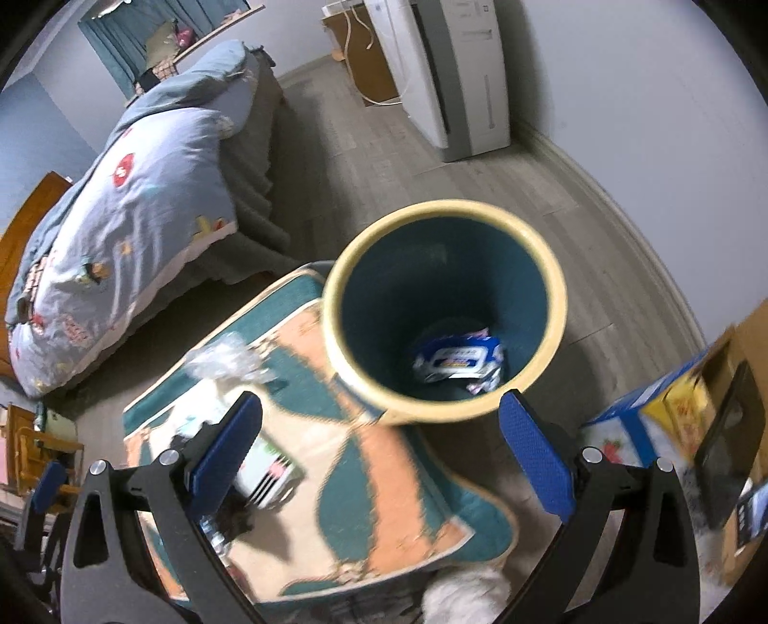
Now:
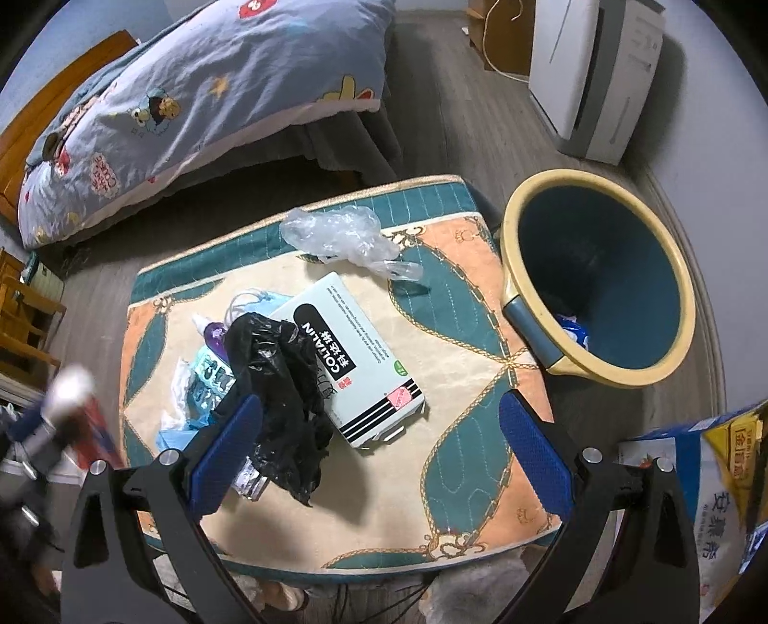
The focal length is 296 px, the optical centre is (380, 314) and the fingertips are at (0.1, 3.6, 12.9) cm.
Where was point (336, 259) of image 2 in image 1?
[228, 378]
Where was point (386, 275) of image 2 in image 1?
[256, 381]
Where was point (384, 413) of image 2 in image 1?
[271, 482]
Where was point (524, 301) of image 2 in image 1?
[343, 375]
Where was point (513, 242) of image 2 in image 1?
[327, 327]
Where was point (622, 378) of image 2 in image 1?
[452, 415]
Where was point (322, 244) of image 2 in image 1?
[214, 371]
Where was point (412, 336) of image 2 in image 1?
[282, 421]
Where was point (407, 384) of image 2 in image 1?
[278, 460]
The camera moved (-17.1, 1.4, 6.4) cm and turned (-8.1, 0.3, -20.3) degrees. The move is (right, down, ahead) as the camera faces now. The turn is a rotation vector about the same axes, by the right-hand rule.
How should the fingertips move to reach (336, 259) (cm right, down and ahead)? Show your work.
Same point in image 1: (228, 378)
Lens distortion: too large to triangulate
Depth by eye ≈ 28.9 cm
Right of the camera = (x - centre x) * depth / focal length = (336 - 380) * 28.9 / 296 = -4.3 cm
Down from the camera = (y - centre y) * depth / focal length = (259 - 314) * 28.9 / 296 = -5.4 cm
From the fingertips = (right, down, depth) - fingertips = (-4.3, -5.4, 28.9) - (0.1, 3.6, 12.9) = (-4.4, -9.0, 16.0) cm
Would closing now pinch that exact spot? no
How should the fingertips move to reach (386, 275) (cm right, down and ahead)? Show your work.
Same point in image 1: (256, 381)
Lens distortion: too large to triangulate
Depth by eye ≈ 27.7 cm
Right of the camera = (x - centre x) * depth / focal length = (386 - 380) * 27.7 / 296 = 0.6 cm
Down from the camera = (y - centre y) * depth / focal length = (275 - 314) * 27.7 / 296 = -3.6 cm
From the fingertips = (right, down, depth) - fingertips = (0.6, -3.6, 27.7) - (0.1, 3.6, 12.9) = (0.5, -7.2, 14.8) cm
Would closing now pinch that exact spot? no
